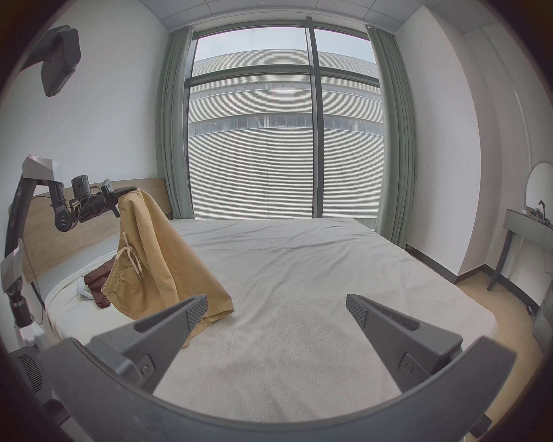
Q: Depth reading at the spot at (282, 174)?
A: 153 centimeters
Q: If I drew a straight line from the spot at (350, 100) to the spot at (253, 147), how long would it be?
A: 118 centimeters
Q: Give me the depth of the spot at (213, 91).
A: 127 centimeters
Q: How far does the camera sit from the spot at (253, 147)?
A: 144 centimeters
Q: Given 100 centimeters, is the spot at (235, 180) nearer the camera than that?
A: no
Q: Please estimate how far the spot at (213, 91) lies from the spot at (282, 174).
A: 126 centimeters
